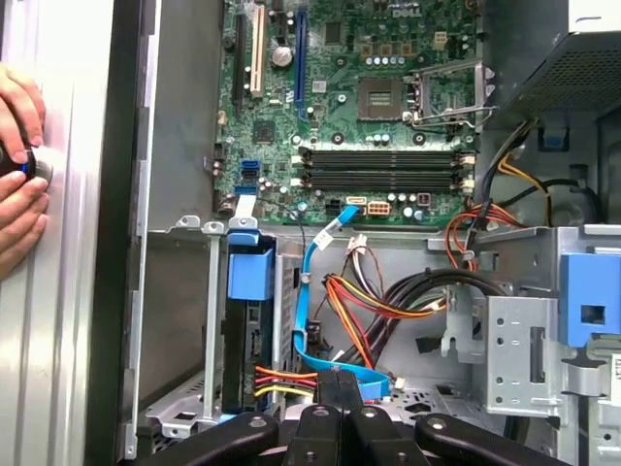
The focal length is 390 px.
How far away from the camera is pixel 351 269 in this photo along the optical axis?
358 mm

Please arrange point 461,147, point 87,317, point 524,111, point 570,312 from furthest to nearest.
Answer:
point 87,317
point 461,147
point 524,111
point 570,312

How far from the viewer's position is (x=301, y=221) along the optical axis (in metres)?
0.36

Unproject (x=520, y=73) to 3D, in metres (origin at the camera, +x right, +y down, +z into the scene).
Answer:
(0.148, -0.116, 0.267)

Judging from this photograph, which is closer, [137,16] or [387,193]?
[137,16]

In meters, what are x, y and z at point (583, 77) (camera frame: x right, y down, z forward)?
(0.181, -0.106, 0.251)

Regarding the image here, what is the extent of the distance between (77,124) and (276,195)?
0.806 feet

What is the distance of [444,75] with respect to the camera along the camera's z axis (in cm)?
34.7

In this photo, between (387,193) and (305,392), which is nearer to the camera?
(305,392)

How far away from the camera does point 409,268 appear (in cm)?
35.4

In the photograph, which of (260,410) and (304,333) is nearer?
(260,410)

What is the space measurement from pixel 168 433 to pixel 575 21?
0.32 meters

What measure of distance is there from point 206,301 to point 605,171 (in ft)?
1.24

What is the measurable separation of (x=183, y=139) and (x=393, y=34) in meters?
0.22

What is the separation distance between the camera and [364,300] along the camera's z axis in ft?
0.95

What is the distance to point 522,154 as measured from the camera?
1.140 ft

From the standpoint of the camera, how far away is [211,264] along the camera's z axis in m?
0.23

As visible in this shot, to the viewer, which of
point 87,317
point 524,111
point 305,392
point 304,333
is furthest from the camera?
point 87,317

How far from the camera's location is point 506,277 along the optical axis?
266 mm

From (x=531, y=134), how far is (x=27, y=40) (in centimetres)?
54.1

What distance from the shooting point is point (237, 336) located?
0.22 meters

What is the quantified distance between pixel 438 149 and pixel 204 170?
0.707 feet

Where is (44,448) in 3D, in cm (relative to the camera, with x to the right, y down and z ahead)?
(-28.1, 22.1, 40.0)
